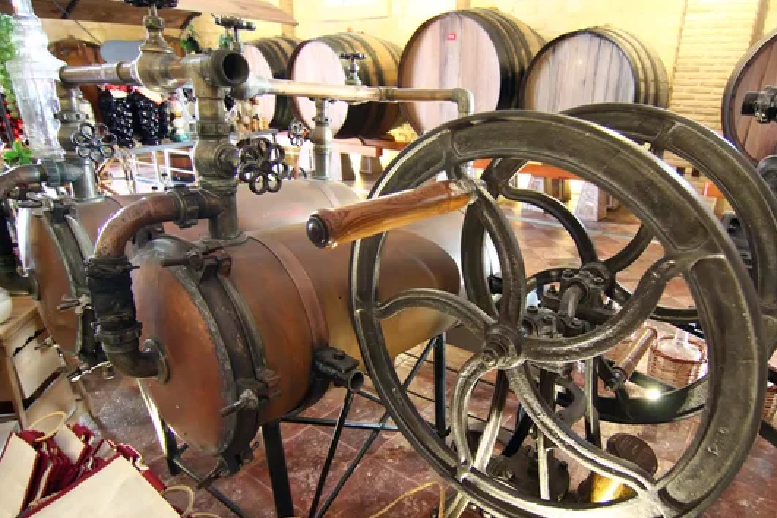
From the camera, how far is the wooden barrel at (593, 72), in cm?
Somewhere near 323.1cm.
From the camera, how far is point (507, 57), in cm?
Somewhere near 344.3cm.
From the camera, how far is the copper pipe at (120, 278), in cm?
Somewhere near 139.4cm.
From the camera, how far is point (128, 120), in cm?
Somewhere near 374.2cm.
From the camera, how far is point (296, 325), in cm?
Somewhere near 143.5cm.
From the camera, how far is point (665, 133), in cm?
Somewhere near 130.8cm.
